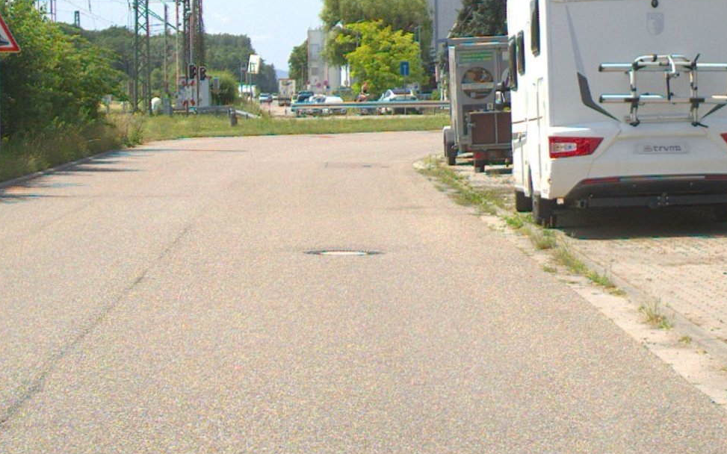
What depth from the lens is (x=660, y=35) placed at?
2559 cm

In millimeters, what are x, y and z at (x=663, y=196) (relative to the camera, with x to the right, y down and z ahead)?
(3097, -318, 26452)

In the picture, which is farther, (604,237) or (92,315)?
(604,237)

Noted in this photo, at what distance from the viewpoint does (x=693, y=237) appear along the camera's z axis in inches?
1001

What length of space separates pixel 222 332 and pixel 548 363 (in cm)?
263

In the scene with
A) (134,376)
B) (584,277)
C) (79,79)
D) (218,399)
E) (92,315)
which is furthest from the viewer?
(79,79)

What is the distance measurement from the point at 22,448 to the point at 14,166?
28.5 meters

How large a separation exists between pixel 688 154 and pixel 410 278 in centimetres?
566

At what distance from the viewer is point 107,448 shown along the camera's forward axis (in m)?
11.0

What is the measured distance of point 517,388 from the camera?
1314 cm

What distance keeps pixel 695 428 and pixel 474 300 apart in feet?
23.1

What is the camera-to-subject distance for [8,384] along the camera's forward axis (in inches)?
522

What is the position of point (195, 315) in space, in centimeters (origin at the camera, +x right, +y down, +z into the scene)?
(-114, 60, 1739)

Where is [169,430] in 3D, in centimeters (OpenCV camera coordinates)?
(-86, 90, 1142)

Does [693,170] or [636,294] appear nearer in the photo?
[636,294]

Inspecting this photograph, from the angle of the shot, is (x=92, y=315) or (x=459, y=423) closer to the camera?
(x=459, y=423)

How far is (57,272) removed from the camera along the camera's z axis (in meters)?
21.3

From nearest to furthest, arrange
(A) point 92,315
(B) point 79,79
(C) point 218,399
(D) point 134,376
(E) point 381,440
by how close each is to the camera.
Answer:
(E) point 381,440 → (C) point 218,399 → (D) point 134,376 → (A) point 92,315 → (B) point 79,79

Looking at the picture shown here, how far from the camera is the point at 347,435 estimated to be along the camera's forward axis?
11405 millimetres

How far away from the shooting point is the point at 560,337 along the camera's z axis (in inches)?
624

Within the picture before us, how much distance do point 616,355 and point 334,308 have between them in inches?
140

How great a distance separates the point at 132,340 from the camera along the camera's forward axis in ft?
51.3

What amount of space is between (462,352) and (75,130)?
35.7 metres
